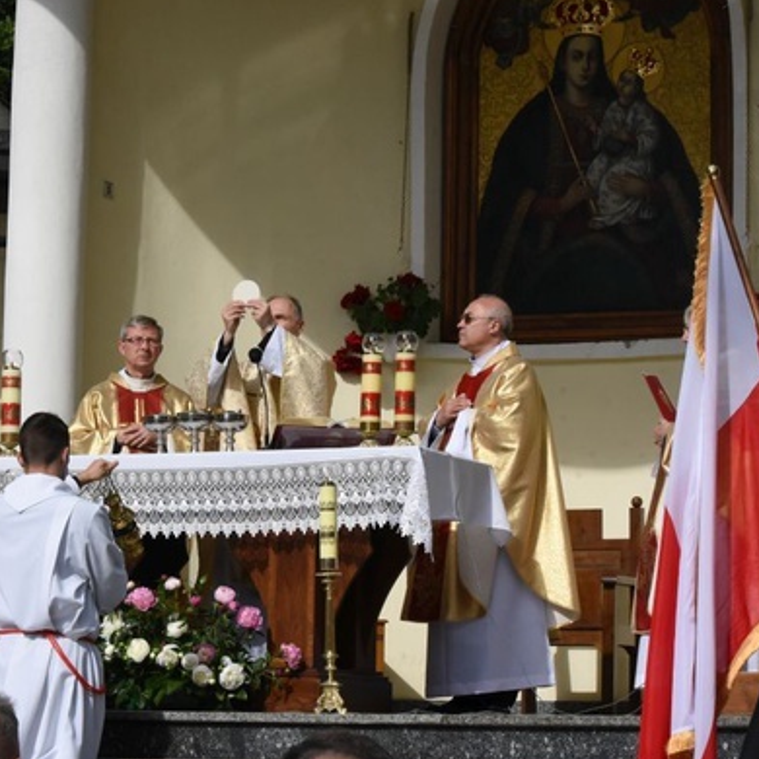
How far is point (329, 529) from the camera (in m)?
9.46
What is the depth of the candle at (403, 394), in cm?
1003.9
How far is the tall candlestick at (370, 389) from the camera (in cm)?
997.7
